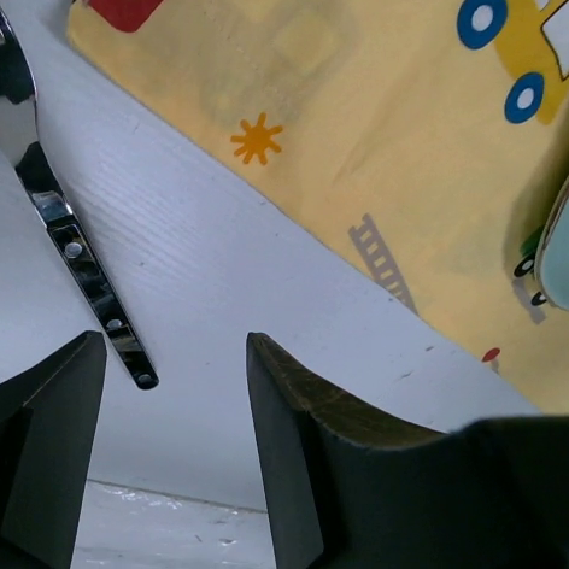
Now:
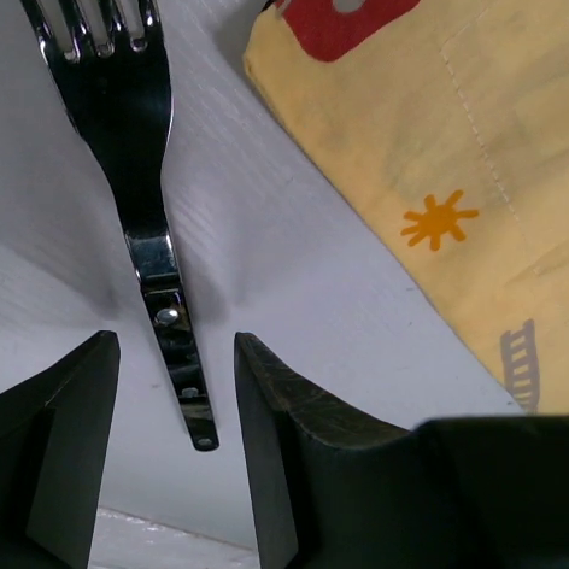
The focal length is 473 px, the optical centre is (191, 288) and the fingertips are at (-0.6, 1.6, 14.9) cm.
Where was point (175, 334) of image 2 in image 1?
[84, 266]
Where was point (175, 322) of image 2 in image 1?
[81, 254]
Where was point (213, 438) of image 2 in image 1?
[151, 372]
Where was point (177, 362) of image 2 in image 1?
[95, 294]
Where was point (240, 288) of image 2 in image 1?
[127, 221]
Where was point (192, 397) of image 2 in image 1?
[117, 329]
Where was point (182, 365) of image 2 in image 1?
[100, 297]
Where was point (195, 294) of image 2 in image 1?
[93, 232]
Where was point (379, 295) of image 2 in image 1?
[241, 213]
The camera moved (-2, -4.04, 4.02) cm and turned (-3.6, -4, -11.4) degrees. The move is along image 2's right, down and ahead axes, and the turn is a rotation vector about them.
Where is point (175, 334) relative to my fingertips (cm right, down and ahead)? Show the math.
Match in image 1: (84, 266)
Lens distortion: small
Corrected for the turn = (84, 266) rotated by (3.6, 4, 11.4) degrees = (127, 219)
Shift in y = 219 - 334 = -115 px
Pixels from centre = 219 - 288 = -69 px
Depth = (focal length × move down - pixels from centre × move ahead) / shift = (473 × (-4.04) - (-69) × 4.02) / (-115) = (-1910.92 - (-277.38)) / (-115) = -1633.54 / (-115) = 14.2 cm
Right of the camera = (x - centre x) × depth / focal length = (175 - 191) × 14.2 / 473 = -0.5 cm
Down from the camera = (y - centre y) × depth / focal length = (334 - 288) × 14.2 / 473 = 1.4 cm
From the fingertips = (right, down, depth) - fingertips = (-0.5, 1.4, 14.2) - (-0.6, 1.6, 14.9) = (0.1, -0.2, -0.7) cm
Would the fingertips close on that exact spot? yes
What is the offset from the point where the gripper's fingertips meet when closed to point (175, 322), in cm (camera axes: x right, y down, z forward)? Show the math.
Match in image 1: (81, 254)
Lens distortion: small
Corrected for the turn = (81, 254) rotated by (3.6, 4, 11.4) degrees = (126, 207)
Shift in y = 207 - 322 = -115 px
Pixels from centre = 207 - 288 = -81 px
Depth = (focal length × move down - pixels from centre × move ahead) / shift = (473 × (-4.04) - (-81) × 4.02) / (-115) = (-1910.92 - (-325.62)) / (-115) = -1585.3 / (-115) = 13.8 cm
Right of the camera = (x - centre x) × depth / focal length = (175 - 191) × 13.8 / 473 = -0.5 cm
Down from the camera = (y - centre y) × depth / focal length = (322 - 288) × 13.8 / 473 = 1.0 cm
From the fingertips = (right, down, depth) - fingertips = (-0.5, 1.0, 13.8) - (-0.6, 1.6, 14.9) = (0.1, -0.6, -1.1) cm
Would the fingertips close on that exact spot? maybe
